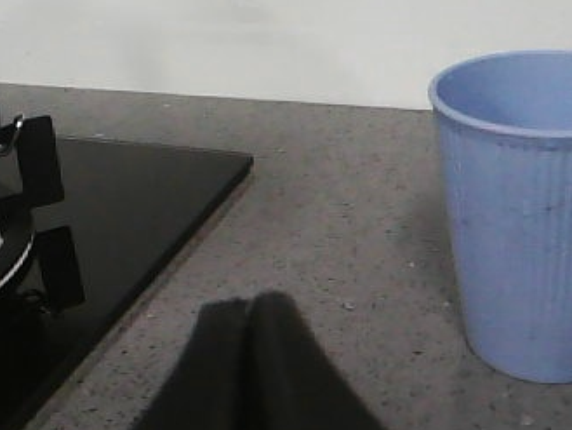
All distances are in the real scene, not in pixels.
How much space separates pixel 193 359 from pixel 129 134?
496 millimetres

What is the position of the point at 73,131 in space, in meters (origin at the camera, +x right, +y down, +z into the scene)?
(-0.148, -0.058, 0.585)

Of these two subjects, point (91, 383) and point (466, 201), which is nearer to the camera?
point (466, 201)

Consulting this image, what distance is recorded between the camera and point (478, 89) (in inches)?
13.09

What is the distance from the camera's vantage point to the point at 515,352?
32.4 cm

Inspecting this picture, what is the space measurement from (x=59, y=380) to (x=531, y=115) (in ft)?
0.707

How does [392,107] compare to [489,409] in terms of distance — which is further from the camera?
[392,107]

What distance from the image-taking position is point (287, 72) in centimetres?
59.9

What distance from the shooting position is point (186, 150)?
523mm

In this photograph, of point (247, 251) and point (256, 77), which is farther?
point (256, 77)

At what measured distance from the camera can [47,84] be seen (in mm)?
678

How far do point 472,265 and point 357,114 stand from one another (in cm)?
27.4

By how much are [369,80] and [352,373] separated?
286 millimetres

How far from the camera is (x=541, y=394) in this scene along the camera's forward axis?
12.78 inches

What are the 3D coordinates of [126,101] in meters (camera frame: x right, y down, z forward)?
(-0.120, -0.085, 0.630)

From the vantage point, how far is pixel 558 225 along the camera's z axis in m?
0.284

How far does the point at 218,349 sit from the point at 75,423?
25.5 cm

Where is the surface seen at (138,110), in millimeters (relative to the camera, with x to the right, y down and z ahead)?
(-108, -76, 613)

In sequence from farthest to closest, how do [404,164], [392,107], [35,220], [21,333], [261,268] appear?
1. [392,107]
2. [404,164]
3. [35,220]
4. [261,268]
5. [21,333]

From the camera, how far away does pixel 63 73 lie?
0.668 metres

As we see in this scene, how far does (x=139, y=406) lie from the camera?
13.19 inches

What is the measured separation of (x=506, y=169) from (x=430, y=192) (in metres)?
0.193

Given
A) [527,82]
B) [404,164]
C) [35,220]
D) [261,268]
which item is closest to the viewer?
[527,82]
